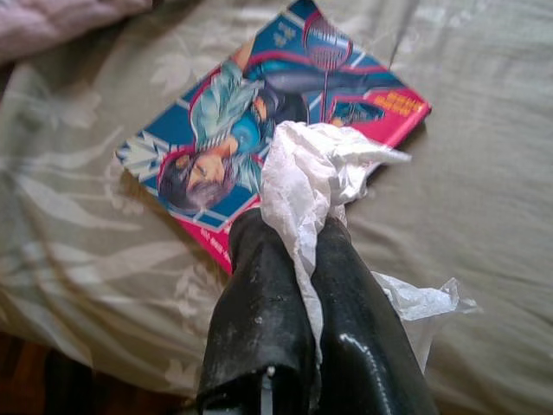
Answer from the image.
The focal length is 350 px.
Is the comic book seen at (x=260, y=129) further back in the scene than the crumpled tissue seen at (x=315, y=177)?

yes

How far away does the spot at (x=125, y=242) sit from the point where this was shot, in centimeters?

~26.8cm

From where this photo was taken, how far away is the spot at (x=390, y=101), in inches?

~11.2in

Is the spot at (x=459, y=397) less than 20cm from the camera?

no

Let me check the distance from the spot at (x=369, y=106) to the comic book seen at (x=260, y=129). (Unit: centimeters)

~9.2cm

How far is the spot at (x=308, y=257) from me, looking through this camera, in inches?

~2.4in

